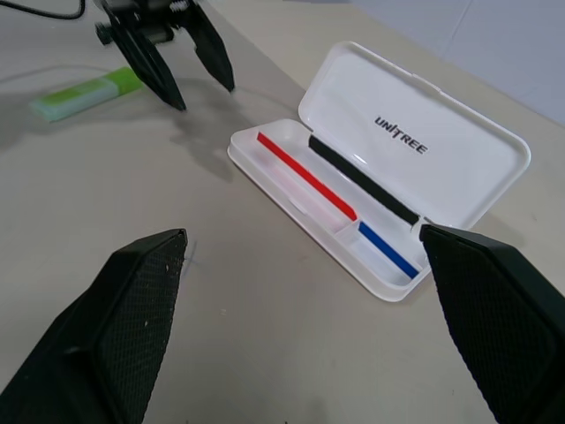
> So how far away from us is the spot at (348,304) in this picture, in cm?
24.0
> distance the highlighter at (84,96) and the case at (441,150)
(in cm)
31.8
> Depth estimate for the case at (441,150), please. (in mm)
273
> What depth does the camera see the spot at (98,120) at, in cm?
32.0
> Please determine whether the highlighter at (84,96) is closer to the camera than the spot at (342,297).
no
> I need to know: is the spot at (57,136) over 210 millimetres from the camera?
yes
